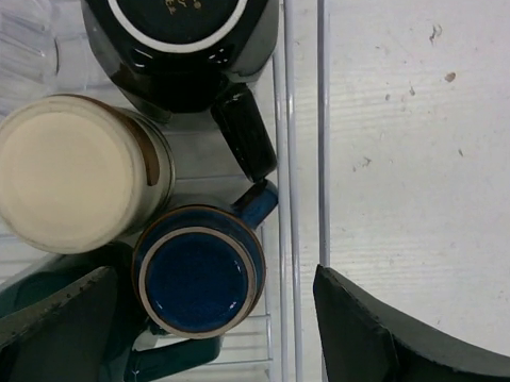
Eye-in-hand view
Query: Any idea how wide the blue cup seen at (198, 283) is? Measure in inches. No need to be exact. Return JSON.
Result: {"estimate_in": 2}
Query: Any idea how far the black mug seen at (177, 21) is from the dark teal mug seen at (4, 295)? Measure in inches. No need to be exact. Return JSON.
Result: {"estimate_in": 5}
Query: which of the dark teal mug seen at (4, 295) and the black mug seen at (177, 21) does the camera see from farther away
Return JSON.
Result: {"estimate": "dark teal mug"}
